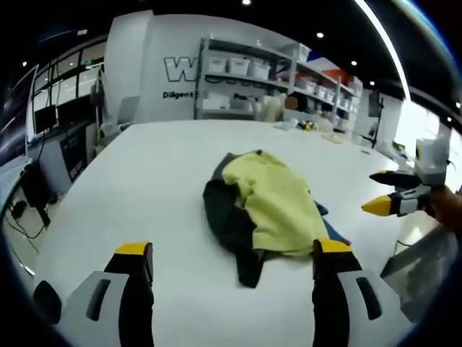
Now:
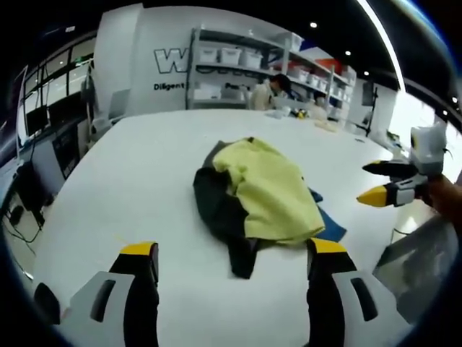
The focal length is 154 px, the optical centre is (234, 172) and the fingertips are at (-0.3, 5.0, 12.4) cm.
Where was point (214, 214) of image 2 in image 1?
[223, 225]
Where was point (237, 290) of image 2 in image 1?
[243, 299]
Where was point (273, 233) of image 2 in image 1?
[280, 245]
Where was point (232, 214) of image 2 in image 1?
[240, 226]
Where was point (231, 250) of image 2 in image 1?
[238, 260]
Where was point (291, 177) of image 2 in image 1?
[298, 190]
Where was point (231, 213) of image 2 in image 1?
[240, 225]
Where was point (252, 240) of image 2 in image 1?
[259, 251]
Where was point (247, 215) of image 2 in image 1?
[256, 227]
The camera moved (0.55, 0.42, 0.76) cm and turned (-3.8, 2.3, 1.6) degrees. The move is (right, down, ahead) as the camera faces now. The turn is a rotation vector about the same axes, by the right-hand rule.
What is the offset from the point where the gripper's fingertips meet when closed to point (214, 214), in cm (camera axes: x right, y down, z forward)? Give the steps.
In image 1: (223, 225)
Lens distortion: small
Without the rotation = (223, 225) rotated by (3.8, -2.3, -1.6) degrees = (218, 214)
Disparity in x = 218 - 214 = 4 px, too small to triangulate
Depth ≈ 21.1 cm
Right of the camera = (x - centre x) · depth / focal length = (214 - 234) · 21.1 / 154 = -2.7 cm
Down from the camera = (y - centre y) · depth / focal length = (214 - 172) · 21.1 / 154 = 5.8 cm
Offset = (right, down, depth) - fingertips = (-2.7, 5.8, 21.1) - (-0.3, 5.0, 12.4) = (-2.4, 0.8, 8.7) cm
Between the fingers? no
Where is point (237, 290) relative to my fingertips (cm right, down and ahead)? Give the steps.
In image 1: (243, 299)
Lens distortion: too large to triangulate
Depth ≈ 14.1 cm
Right of the camera ≈ 0.3 cm
Down from the camera ≈ 13.8 cm
Offset = (right, down, depth) - fingertips = (0.3, 13.8, 14.1) - (-0.3, 5.0, 12.4) = (0.6, 8.8, 1.7) cm
Between the fingers? no
